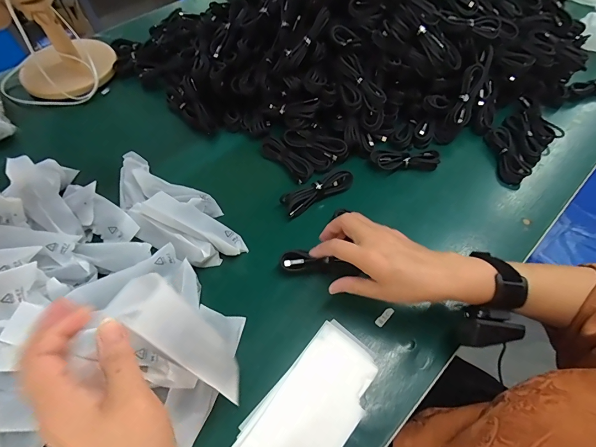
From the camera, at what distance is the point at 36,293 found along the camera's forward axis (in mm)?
368

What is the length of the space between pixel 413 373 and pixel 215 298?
274 mm

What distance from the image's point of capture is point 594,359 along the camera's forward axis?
0.313 metres

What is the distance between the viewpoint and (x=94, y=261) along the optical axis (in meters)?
0.443

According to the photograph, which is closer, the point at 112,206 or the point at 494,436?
the point at 494,436

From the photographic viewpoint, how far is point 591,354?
0.316 m

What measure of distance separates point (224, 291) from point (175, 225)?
116 millimetres

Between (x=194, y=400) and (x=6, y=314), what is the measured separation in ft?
0.724

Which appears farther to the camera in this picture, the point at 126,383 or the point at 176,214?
the point at 176,214

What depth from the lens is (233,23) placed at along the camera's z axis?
613 millimetres

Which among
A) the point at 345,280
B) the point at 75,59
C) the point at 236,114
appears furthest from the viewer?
the point at 75,59

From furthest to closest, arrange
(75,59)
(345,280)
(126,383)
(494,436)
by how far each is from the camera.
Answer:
(75,59) > (345,280) > (494,436) > (126,383)

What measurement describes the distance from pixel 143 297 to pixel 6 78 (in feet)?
2.540

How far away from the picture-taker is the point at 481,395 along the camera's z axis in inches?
16.99

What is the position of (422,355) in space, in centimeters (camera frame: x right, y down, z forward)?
(15.0, 15.8, 39.5)

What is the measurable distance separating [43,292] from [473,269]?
47.8 centimetres

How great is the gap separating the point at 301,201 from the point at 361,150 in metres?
0.147

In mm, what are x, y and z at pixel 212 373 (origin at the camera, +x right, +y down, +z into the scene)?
(-75, 130, 287)

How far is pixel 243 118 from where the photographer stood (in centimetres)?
62.3

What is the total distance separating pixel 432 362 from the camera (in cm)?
39.1

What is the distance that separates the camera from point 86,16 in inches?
79.95

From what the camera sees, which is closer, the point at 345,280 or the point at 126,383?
the point at 126,383

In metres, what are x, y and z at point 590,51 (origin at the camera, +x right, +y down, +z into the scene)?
(0.624, -0.367, 0.704)
